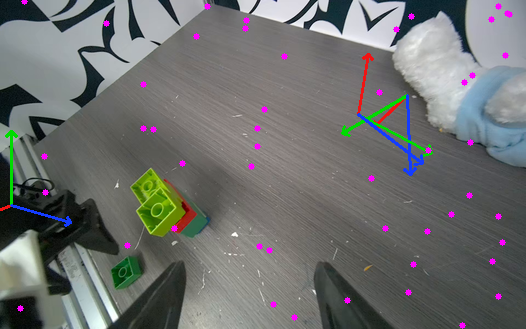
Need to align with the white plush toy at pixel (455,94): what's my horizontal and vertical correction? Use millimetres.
right 291 mm and up 56 mm
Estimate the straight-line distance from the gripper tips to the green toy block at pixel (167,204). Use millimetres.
138 mm
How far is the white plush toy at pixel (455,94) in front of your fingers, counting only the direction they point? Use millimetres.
222 mm
